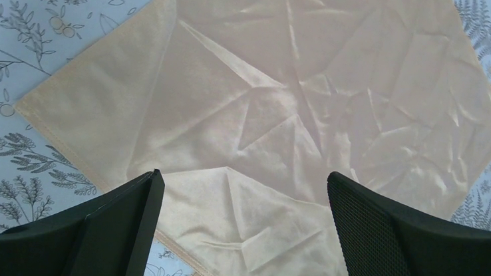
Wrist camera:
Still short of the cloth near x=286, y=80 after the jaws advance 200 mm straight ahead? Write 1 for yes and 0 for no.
0
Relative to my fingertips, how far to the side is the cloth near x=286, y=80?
44 mm to the right
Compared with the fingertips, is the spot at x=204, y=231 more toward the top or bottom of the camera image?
bottom
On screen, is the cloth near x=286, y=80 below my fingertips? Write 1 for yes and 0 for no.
0
